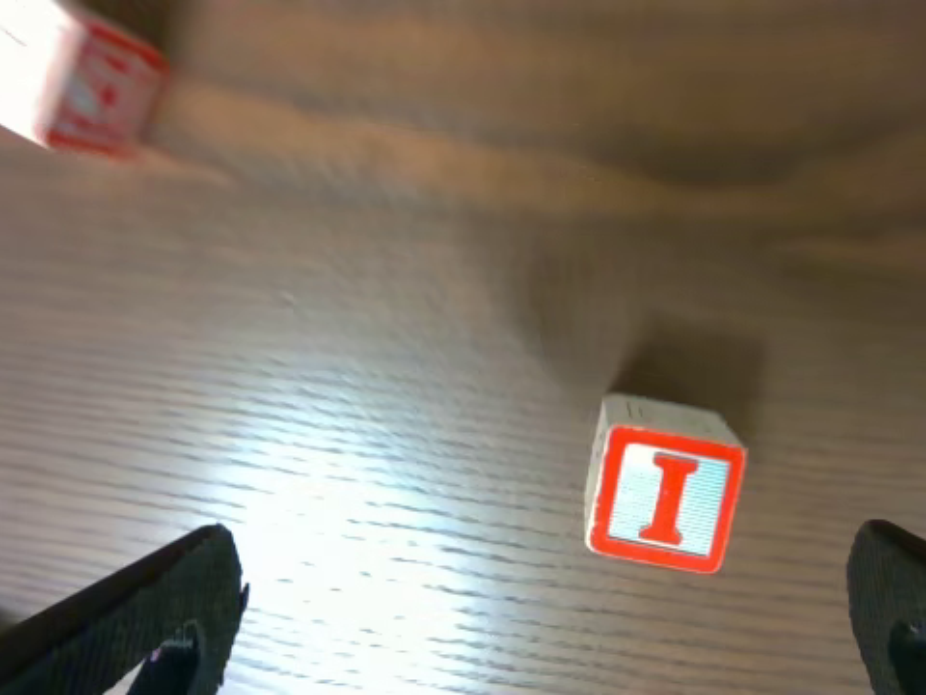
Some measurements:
For the TCP to aim directly at the blurred red-and-white block at pixel (66, 78), the required in-plane correction is 103 millimetres to the left and 68 millimetres up.
In the gripper's forward direction, the gap from the tips to the blurred red-and-white block at pixel (66, 78) measures 75 millimetres.
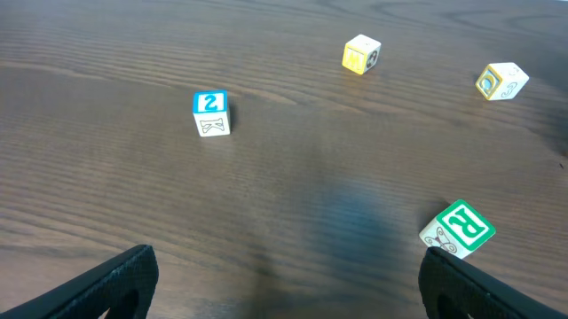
In the gripper's forward direction, the gap from the tips to the green cube at pixel (458, 230) measures 80 millimetres.
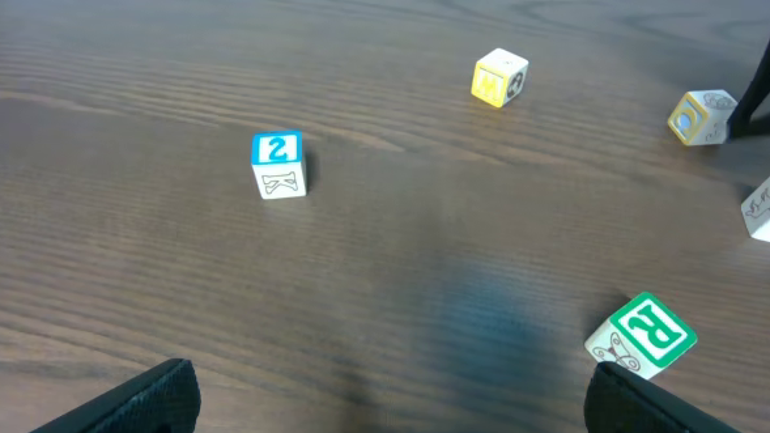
In the gripper's forward direction, the gap from the tips to the yellow block at pixel (498, 80) measures 273 millimetres.
